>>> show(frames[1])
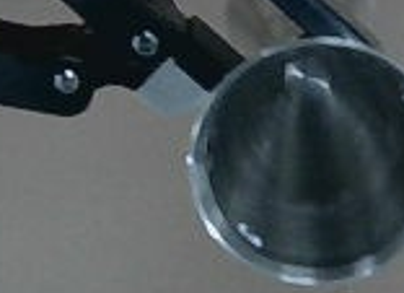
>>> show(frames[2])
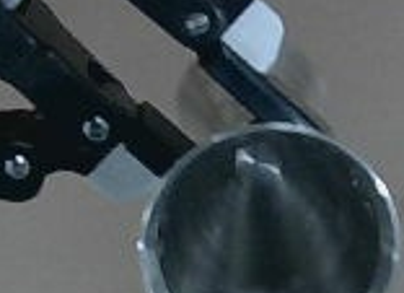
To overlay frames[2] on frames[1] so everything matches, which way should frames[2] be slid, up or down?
Up
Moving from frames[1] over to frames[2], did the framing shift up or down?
Up
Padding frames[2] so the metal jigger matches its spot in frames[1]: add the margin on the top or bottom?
Bottom
